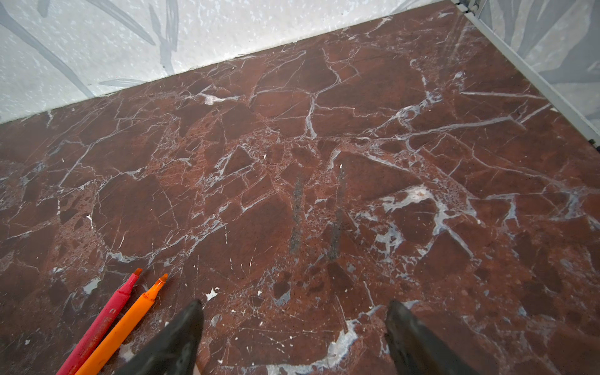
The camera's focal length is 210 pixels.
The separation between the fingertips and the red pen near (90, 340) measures 0.249 m.
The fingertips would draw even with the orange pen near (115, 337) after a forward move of 0.064 m.
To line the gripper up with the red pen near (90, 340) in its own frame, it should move 0.200 m left and 0.134 m down.
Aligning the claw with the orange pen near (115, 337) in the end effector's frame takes 0.172 m left and 0.129 m down.
